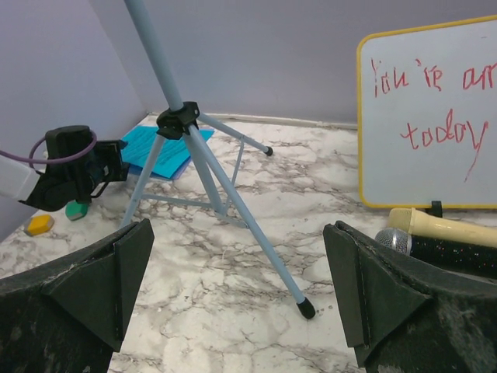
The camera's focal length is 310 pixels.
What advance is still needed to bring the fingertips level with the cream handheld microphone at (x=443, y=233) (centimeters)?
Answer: ~14.9 cm.
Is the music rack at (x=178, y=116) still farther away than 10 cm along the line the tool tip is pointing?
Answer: Yes.
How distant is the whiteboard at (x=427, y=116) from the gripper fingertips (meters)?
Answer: ~0.446 m.
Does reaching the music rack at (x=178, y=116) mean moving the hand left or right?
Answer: Left.
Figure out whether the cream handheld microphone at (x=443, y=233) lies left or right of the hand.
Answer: Right.
